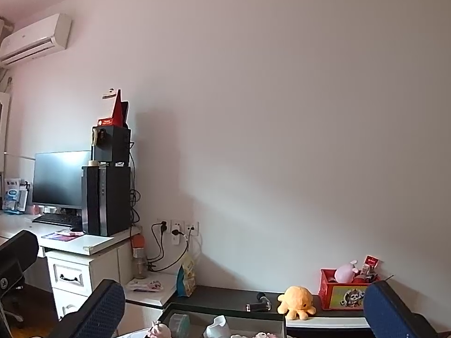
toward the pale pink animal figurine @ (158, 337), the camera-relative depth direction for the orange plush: closer
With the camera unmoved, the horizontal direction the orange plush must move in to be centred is left.
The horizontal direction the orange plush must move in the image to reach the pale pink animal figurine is left.
